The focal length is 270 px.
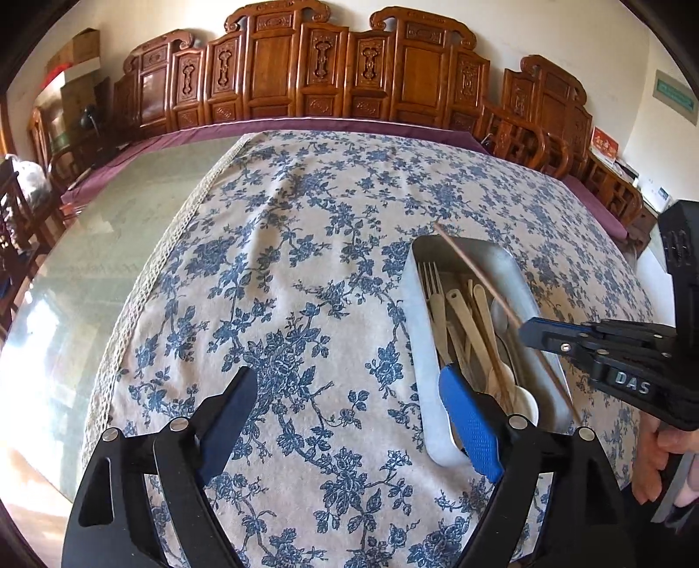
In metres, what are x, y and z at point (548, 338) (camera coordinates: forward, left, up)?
(0.140, -0.130, -0.027)

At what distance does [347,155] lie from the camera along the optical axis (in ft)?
1.603

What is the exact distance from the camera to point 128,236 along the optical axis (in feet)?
1.032

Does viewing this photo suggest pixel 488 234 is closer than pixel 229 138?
Yes

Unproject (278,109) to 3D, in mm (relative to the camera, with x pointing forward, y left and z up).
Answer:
(1030, 340, 905)

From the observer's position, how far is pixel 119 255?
0.289m

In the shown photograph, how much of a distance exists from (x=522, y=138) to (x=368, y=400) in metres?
1.087

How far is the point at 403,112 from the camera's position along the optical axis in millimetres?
1044

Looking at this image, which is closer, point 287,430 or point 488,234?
point 287,430

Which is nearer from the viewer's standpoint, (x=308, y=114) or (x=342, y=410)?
(x=342, y=410)

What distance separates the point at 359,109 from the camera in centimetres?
104.7

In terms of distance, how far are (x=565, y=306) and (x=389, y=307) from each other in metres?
0.268

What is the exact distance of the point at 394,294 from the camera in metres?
0.278

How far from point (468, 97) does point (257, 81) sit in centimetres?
103.4

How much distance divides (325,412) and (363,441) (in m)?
0.038

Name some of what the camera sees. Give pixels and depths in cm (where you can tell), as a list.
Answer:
- glass-topped table [109, 262]
- blue-flowered tablecloth [306, 245]: 31.6 cm
- thin brown chopstick [473, 267]
- metal tray [414, 314]: 22.9 cm

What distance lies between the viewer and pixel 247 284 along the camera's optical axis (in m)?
0.268

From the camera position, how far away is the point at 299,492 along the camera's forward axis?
0.158 metres
